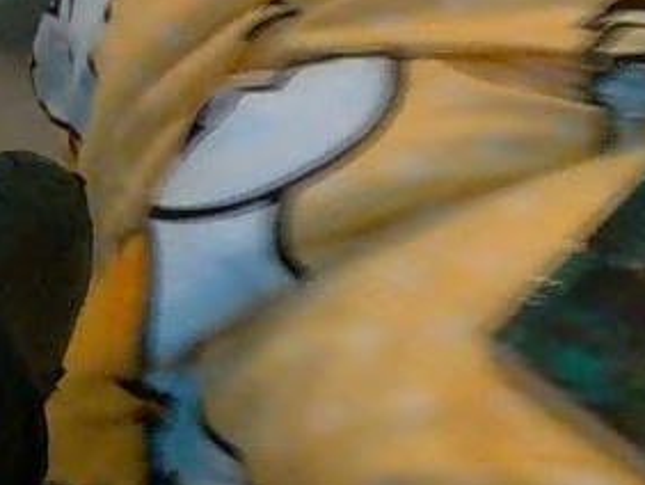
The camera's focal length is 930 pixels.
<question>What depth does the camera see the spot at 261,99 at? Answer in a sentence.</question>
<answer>Relative to the camera, the spot at 261,99 sits at a depth of 33.6 centimeters.</answer>
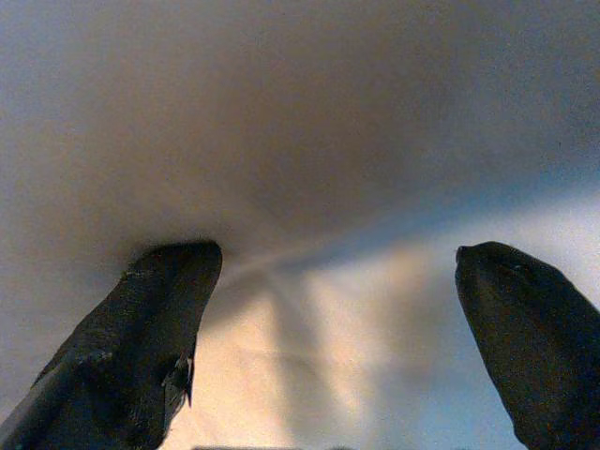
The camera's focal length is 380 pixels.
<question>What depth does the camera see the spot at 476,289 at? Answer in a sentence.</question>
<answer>Relative to the camera, the spot at 476,289 sits at a depth of 9.0 centimeters.</answer>
